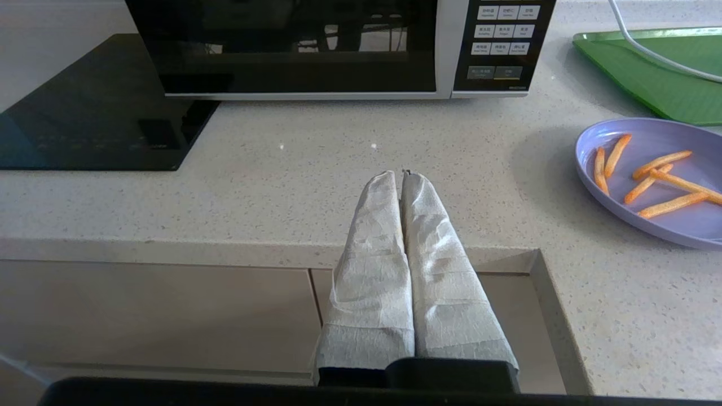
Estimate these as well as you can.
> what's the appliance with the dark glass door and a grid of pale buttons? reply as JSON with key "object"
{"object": "microwave"}
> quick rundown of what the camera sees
A speckled pale countertop with a microwave at the back, a glossy black panel on the left, and a purple plate of fries on the right. A flat green board or tray with a white cable over it sits behind the plate. The gripper's two silver-wrapped fingers point in from the bottom, above the counter's front edge.
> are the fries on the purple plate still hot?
Can't tell from a photo how warm the fries are.
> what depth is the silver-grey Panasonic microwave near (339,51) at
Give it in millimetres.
Around 445 millimetres.
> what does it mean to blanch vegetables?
boil briefly, then chill in ice water
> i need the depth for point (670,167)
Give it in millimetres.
Around 385 millimetres.
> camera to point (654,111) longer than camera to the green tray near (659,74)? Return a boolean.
False
